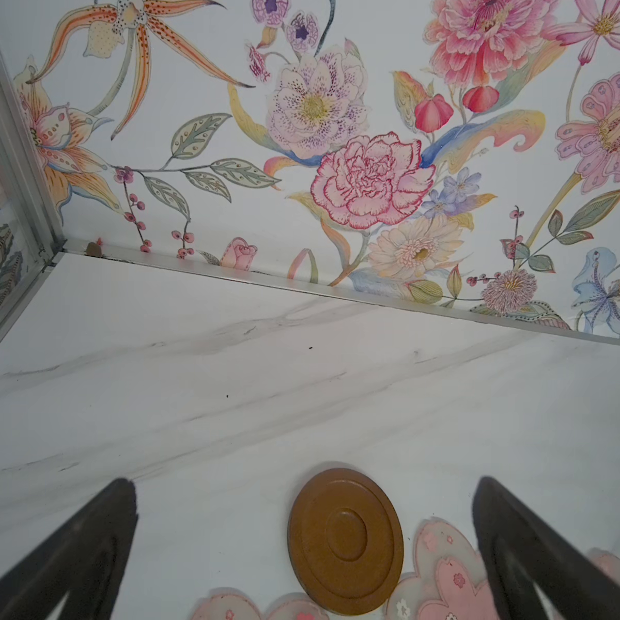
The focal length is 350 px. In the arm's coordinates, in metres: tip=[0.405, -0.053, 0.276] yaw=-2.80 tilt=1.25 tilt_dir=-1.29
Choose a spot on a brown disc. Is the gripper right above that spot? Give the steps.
Brown disc: pixel (345, 532)
Spot straight below the gripper: (239, 613)
Gap right in the picture ≈ 0.092 m
Gap up in the picture ≈ 0.054 m
Picture right, in the arm's axes = (cos(yaw), sin(yaw)) = (cos(-2.80), sin(-2.80)) = (-0.942, -0.335)
Picture up, in the arm's axes = (-sin(yaw), cos(yaw)) = (0.335, -0.942)
Move = gap right · picture right + gap up · picture up = 0.092 · (-0.942, -0.335) + 0.054 · (0.335, -0.942) = (-0.069, -0.082) m
New position = tip + move = (0.405, -0.053) + (-0.069, -0.082) = (0.336, -0.135) m
Distance to move = √((-0.069)² + (-0.082)²) = 0.107 m
Lined up (within 0.02 m)? 0.107 ≥ 0.02, so no
